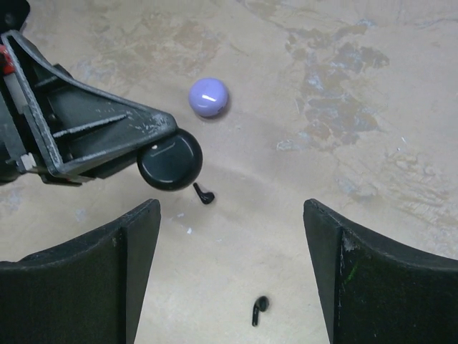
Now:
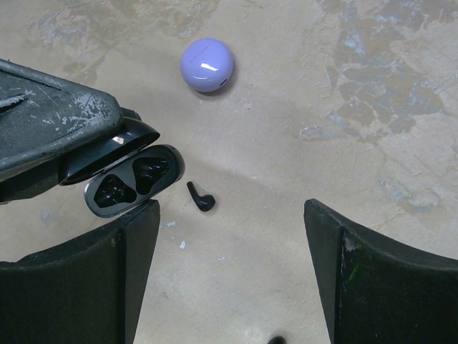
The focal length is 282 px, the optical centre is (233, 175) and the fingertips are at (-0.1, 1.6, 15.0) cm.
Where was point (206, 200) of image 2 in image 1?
[208, 195]
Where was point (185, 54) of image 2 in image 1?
[193, 88]
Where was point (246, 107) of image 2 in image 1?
[237, 127]
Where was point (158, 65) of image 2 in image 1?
[171, 96]
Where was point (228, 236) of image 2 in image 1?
[224, 223]
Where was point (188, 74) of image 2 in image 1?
[194, 103]
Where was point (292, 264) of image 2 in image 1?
[272, 242]
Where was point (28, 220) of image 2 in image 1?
[65, 216]
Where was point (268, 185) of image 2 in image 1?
[254, 184]
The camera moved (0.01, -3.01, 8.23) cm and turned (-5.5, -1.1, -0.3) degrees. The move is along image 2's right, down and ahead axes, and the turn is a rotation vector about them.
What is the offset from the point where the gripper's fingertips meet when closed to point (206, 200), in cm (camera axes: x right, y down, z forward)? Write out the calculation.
Same point in image 1: (208, 195)
Lens distortion: small
Without the rotation = (208, 195) rotated by (5.5, 1.1, 0.3) degrees = (213, 168)
Disparity in y = 168 − 200 = -32 px
Pixels from centre = 168 − 175 = -7 px
Depth = (focal length × move down − pixels from centre × move ahead) / disparity = (282 × (-3.01) − (-7) × 8.23) / (-32) = (-848.82 − (-57.61)) / (-32) = -791.21 / (-32) = 24.7 cm
Right of the camera = (x − centre x) × depth / focal length = (206 − 233) × 24.7 / 282 = -2.4 cm
Down from the camera = (y − centre y) × depth / focal length = (200 − 175) × 24.7 / 282 = 2.2 cm
Offset = (right, down, depth) − fingertips = (-2.4, 2.2, 24.7) − (-0.1, 1.6, 15.0) = (-2.3, 0.6, 9.7) cm
Is that point where the fingertips would close? no
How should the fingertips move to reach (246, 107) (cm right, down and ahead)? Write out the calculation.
Same point in image 1: (237, 127)
Lens distortion: small
Without the rotation = (237, 127) rotated by (5.5, 1.1, 0.3) degrees = (243, 99)
Disparity in y = 99 − 107 = -8 px, too small to triangulate
Estimated depth ≈ 25.9 cm
Right of the camera = (x − centre x) × depth / focal length = (246 − 233) × 25.9 / 282 = 1.2 cm
Down from the camera = (y − centre y) × depth / focal length = (107 − 175) × 25.9 / 282 = -6.2 cm
Offset = (right, down, depth) − fingertips = (1.2, -6.2, 25.9) − (-0.1, 1.6, 15.0) = (1.3, -7.8, 10.9) cm
Is that point where the fingertips would close? no
